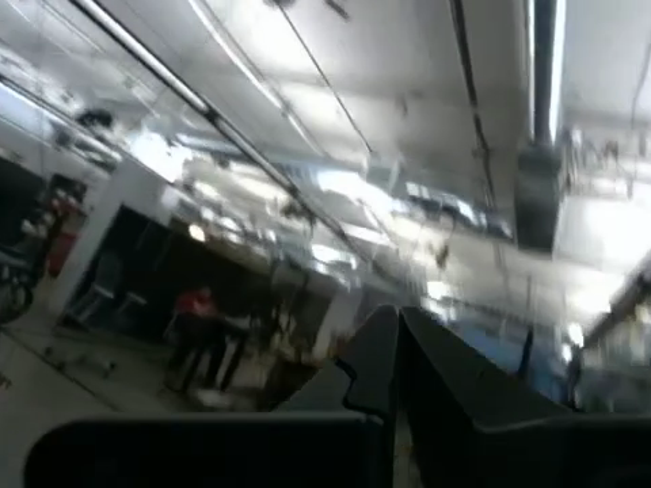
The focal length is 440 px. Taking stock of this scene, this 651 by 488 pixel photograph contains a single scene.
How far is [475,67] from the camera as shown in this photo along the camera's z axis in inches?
84.33

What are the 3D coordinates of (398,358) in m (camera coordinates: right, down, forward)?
(0.013, 0.021, 0.080)

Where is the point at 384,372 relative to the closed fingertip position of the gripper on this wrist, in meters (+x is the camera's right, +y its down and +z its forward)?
(-0.009, 0.000, -0.038)

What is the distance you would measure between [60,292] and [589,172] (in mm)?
3702

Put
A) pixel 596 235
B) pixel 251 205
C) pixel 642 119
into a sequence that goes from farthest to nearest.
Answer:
pixel 251 205 → pixel 596 235 → pixel 642 119

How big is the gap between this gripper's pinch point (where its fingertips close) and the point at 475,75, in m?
2.37

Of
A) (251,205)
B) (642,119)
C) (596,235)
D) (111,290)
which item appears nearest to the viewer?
(642,119)

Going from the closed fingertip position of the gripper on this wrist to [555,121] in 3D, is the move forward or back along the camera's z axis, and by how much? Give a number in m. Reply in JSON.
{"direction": "forward", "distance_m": 1.966}

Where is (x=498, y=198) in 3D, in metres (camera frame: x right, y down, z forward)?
(1.234, -0.324, 3.046)

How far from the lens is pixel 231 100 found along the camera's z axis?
320.4 cm

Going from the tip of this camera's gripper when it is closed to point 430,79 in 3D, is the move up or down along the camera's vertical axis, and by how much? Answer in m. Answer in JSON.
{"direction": "up", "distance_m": 0.907}

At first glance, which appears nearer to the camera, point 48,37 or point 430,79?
point 430,79

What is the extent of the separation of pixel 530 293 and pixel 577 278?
489mm

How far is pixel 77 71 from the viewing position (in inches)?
130.87

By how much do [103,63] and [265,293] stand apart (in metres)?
2.06

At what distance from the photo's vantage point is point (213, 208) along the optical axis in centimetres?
393.7

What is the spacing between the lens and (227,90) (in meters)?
3.10

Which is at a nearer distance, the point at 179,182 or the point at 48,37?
the point at 48,37

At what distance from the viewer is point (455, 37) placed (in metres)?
2.04

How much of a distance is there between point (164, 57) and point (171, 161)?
42.38 inches

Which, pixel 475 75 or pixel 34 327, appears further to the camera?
pixel 34 327

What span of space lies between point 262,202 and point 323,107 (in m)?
1.44

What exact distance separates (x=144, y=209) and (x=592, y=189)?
332.4cm

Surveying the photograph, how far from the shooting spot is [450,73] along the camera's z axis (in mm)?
2240

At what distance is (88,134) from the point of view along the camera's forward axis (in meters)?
3.67

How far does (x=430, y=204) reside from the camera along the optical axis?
11.211 ft

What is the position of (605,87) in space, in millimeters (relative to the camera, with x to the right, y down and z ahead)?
(1327, -744, 1977)
